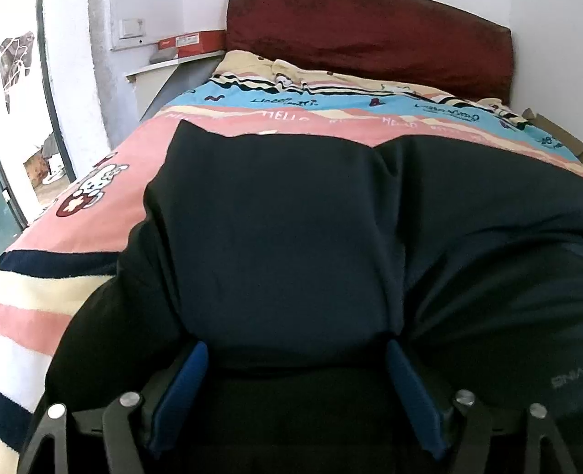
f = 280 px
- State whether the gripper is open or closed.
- It looks open.
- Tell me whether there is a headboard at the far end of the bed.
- Yes, a dark red headboard stands at the far end of the bed.
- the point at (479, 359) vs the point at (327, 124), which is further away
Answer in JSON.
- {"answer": "point at (327, 124)"}
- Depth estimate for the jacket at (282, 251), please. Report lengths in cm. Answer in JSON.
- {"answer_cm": 11.4}
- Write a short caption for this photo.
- A gripper's view of black fabric spread over a bed with a colorful striped cover.
